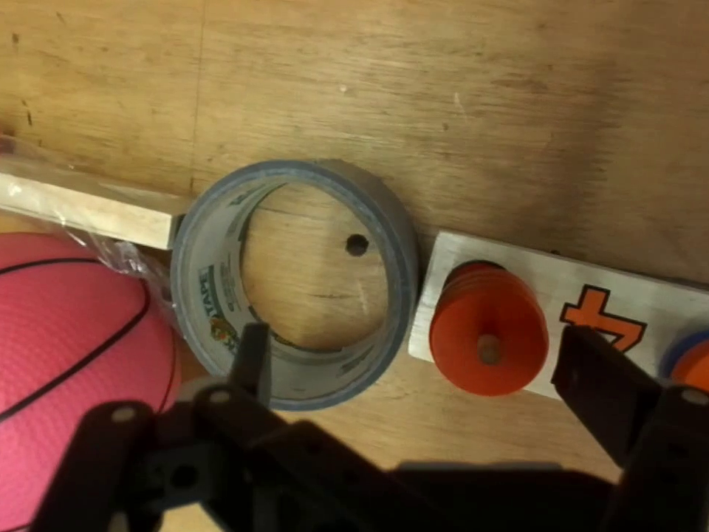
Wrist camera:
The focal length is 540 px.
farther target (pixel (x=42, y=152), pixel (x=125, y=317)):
pixel (x=42, y=152)
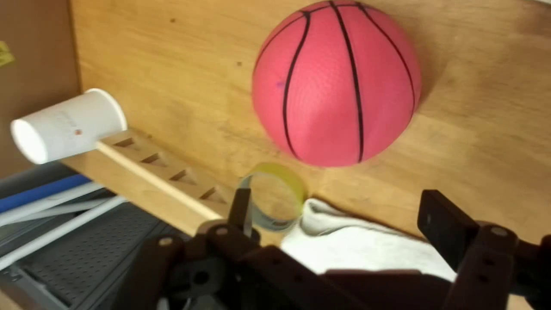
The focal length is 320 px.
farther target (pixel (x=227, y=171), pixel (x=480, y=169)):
pixel (x=227, y=171)
